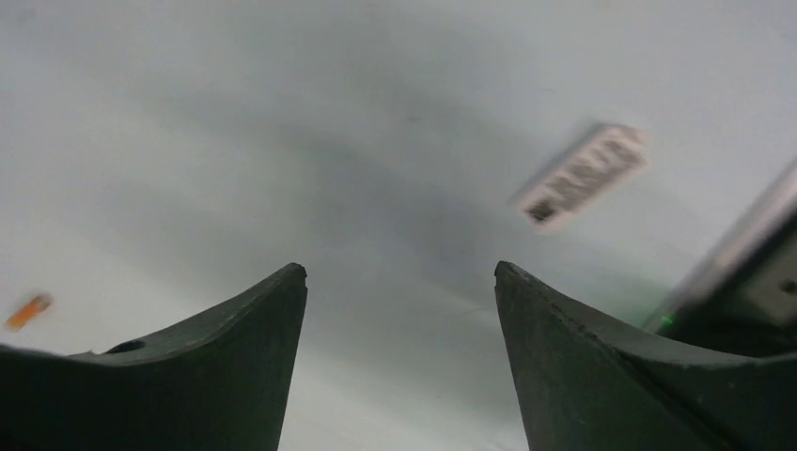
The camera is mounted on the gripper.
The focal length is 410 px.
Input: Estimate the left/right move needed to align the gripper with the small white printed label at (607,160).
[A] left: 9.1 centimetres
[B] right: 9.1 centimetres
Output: [B] right: 9.1 centimetres
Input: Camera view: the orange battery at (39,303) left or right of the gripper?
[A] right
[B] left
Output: [B] left
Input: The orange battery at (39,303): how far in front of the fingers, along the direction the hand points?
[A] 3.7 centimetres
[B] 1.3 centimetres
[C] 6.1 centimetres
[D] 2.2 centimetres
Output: [C] 6.1 centimetres
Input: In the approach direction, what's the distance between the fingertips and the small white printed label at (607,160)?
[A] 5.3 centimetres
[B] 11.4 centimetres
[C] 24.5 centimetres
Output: [A] 5.3 centimetres
